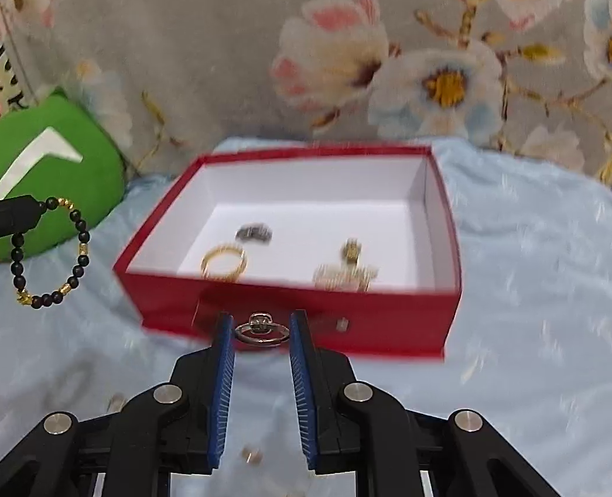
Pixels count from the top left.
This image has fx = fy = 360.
quick q: the surface at (221,79) under 110 centimeters from the cam?
Answer:
Yes
Where along the depth axis is the surface at (281,16), counting from the camera? (in centimeters) Reply in plain English.
Answer:
The surface at (281,16) sits 42.1 centimeters from the camera.
Report the depth value at the surface at (67,34). (in centimeters) Reply in plain English.
Answer:
The distance between the lens and the surface at (67,34) is 44.2 centimeters.
how far apart the surface at (517,305) and the surface at (221,79)
(in centimeters) Reply in plain English.
Answer:
The distance separating the surface at (517,305) and the surface at (221,79) is roughly 51.5 centimeters.
What distance separates the surface at (281,16) from the surface at (328,323)? (in centimeters) Reply in plain English.
Answer:
The surface at (281,16) and the surface at (328,323) are 39.9 centimeters apart.
What's the depth to the surface at (517,305)? (in centimeters) Reply in plain English.
Answer:
The range from the camera to the surface at (517,305) is 35.4 centimeters.
